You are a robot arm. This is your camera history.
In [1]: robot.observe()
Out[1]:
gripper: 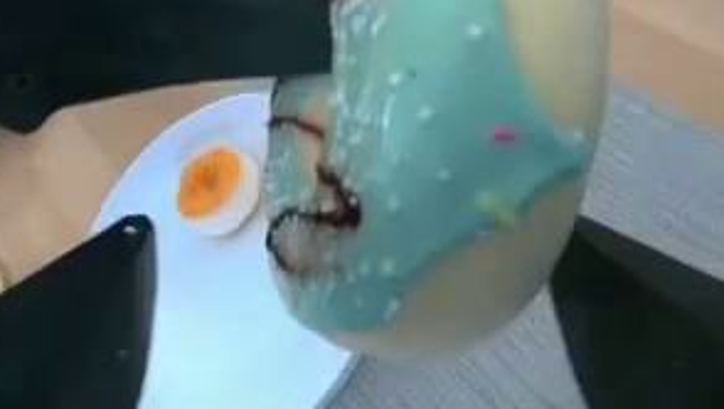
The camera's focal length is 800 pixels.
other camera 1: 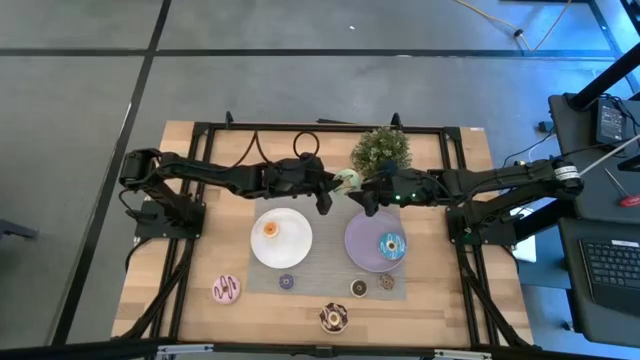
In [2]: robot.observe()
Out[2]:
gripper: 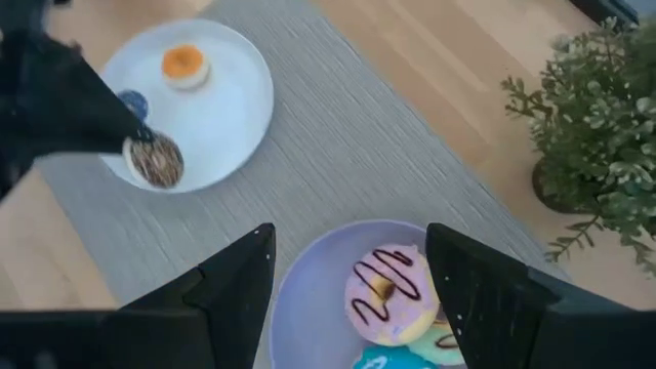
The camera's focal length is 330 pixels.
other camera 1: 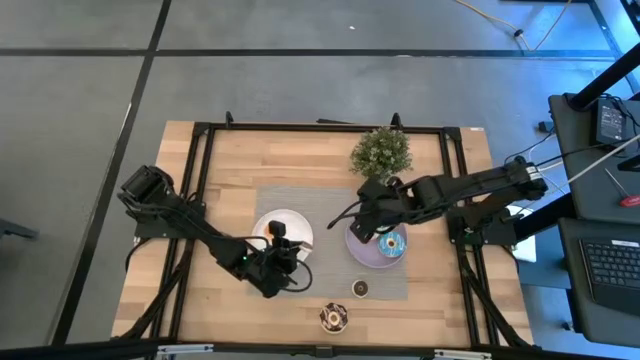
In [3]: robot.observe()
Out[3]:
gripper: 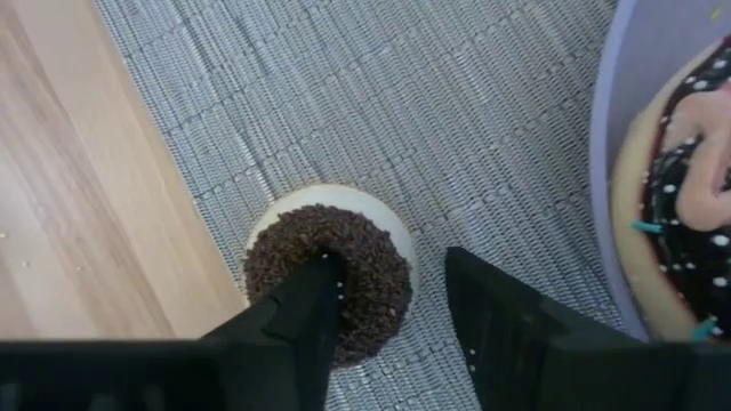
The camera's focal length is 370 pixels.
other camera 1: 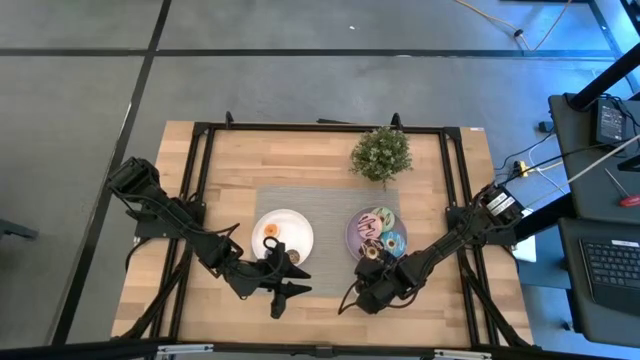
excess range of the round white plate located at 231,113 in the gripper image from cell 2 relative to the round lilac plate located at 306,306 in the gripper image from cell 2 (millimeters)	49
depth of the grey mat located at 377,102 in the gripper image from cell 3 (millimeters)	116
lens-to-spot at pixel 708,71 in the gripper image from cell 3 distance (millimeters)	71
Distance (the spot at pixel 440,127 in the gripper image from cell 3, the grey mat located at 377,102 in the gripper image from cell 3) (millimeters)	21
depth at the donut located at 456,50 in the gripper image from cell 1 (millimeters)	96
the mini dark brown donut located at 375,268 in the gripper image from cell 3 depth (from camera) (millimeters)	96
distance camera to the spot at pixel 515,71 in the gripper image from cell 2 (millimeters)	373
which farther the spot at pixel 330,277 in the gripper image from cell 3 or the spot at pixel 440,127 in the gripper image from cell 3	spot at pixel 440,127 in the gripper image from cell 3
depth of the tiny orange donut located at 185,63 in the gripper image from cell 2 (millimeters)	360
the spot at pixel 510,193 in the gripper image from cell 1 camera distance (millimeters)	97
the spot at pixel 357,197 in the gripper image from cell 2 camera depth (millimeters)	346
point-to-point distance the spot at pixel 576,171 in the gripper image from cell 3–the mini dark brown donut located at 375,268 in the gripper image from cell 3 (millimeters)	66
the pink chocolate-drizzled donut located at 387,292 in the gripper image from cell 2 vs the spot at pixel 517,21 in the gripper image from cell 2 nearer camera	pink chocolate-drizzled donut located at 387,292 in the gripper image from cell 2
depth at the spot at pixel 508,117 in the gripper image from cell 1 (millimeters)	95
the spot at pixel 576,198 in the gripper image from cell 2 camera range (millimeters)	222
